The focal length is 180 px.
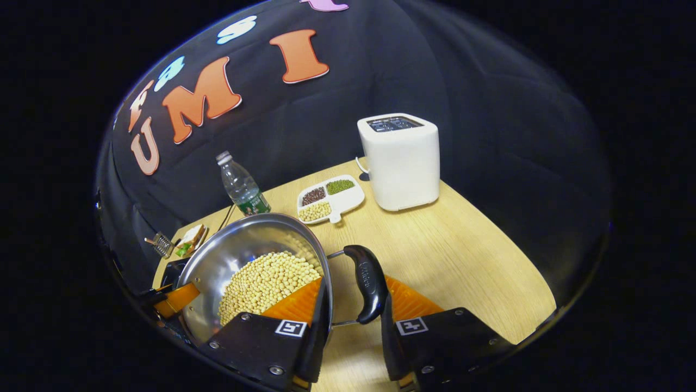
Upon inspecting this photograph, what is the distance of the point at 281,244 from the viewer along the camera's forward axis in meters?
0.221

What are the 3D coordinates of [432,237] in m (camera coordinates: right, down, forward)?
(0.127, 0.064, 0.237)

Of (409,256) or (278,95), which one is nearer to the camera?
(409,256)

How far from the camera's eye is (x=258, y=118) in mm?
466

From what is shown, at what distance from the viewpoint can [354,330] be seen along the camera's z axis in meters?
0.152

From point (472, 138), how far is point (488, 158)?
109 mm

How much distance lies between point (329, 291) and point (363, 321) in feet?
0.119

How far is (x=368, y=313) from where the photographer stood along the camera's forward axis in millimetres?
90

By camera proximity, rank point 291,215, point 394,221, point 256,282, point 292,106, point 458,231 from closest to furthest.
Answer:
1. point 256,282
2. point 458,231
3. point 394,221
4. point 291,215
5. point 292,106

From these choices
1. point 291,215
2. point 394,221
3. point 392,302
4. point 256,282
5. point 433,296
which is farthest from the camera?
point 291,215

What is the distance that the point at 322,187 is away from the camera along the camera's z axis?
16.96 inches

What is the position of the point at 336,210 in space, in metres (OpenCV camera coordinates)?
(-0.024, 0.023, 0.332)

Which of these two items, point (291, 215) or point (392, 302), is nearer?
point (392, 302)

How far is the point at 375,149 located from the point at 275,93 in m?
0.467

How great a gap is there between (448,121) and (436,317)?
30.70 inches

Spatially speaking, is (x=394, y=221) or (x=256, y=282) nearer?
(x=256, y=282)

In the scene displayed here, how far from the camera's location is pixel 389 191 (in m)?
0.275

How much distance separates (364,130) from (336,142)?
0.328m

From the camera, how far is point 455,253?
0.657 feet

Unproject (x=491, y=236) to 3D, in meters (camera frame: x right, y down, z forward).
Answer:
(0.220, 0.062, 0.196)

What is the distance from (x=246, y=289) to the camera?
179mm

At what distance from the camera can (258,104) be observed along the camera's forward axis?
437mm

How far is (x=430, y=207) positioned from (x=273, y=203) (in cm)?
40.1
